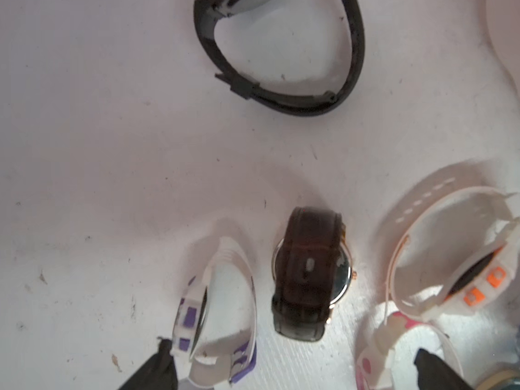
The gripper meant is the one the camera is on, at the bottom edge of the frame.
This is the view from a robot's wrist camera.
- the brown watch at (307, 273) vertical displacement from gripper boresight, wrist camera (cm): up: 2.4
